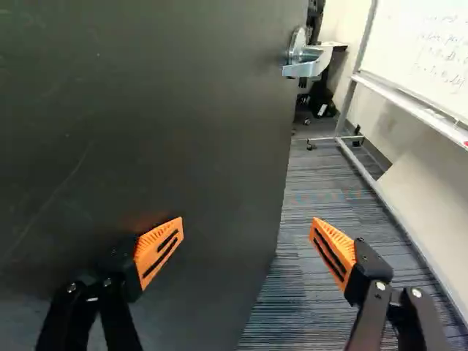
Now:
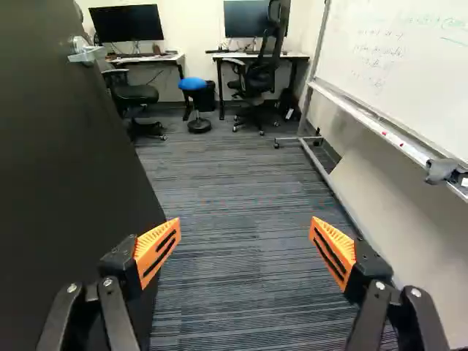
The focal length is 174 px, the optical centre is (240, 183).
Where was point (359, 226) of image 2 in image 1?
[419, 246]
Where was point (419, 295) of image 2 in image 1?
on the gripper
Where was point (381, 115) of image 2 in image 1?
[458, 118]
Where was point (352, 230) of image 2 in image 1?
[408, 250]
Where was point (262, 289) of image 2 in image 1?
[307, 318]
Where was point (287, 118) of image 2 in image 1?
[319, 114]
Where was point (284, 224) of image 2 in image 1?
hidden
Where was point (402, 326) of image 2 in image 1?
on the gripper
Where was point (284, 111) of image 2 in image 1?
[316, 107]
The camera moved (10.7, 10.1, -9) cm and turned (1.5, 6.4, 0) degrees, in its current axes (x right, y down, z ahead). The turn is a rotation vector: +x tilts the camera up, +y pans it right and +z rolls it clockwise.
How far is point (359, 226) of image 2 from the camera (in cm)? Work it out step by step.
Same point in image 1: (419, 246)
Lens distortion: too large to triangulate
Depth by eye ≈ 112.8 cm
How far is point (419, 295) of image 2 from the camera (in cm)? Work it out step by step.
Same point in image 1: it moves with the camera, so can't triangulate
Depth by eye ≈ 9.4 cm
